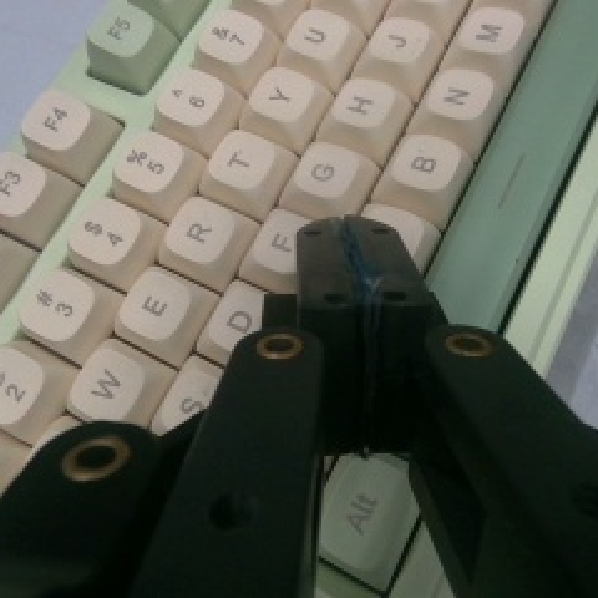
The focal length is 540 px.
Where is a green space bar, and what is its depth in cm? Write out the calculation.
Location: (487, 245)
Edges: (492, 137), (567, 171)
Apparent size = √((567 - 492)² + (171 - 137)²) = 82 px
True size ≈ 1.7 cm
Depth = focal length × true size / apparent size = 540 × 1.7 / 82 = 11.2 cm
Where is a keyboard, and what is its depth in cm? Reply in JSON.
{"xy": [235, 118], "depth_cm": 13.0}
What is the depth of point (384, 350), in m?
0.08
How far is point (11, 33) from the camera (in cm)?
20.0
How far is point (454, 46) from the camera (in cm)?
12.5
